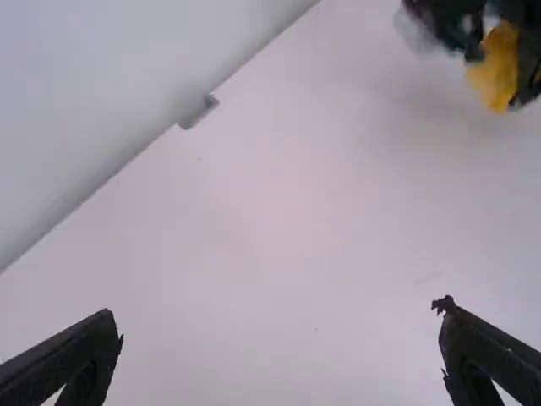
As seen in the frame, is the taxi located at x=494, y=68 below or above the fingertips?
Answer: above
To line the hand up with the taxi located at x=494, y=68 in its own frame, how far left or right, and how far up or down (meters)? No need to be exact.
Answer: 0.18 meters to the right, 0.06 meters up
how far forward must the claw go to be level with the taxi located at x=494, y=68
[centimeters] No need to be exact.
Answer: 23 centimeters
